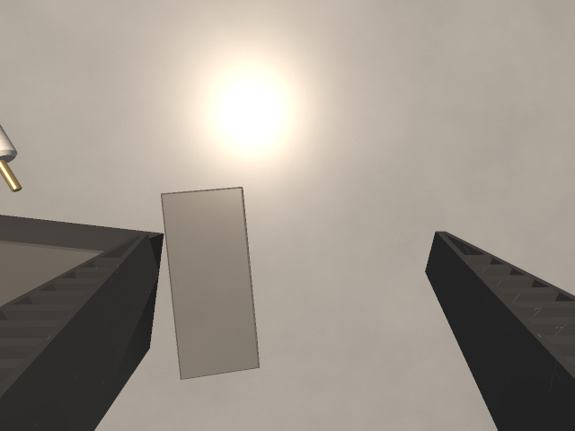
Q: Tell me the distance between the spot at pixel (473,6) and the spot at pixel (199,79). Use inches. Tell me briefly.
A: 6.7 in
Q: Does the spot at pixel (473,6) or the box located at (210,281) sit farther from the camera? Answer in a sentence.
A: The spot at pixel (473,6) is further away.
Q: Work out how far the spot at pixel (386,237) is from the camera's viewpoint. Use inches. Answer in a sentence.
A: I'd say 7.6 in.
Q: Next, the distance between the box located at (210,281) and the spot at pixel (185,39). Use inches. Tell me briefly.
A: approx 5.1 in
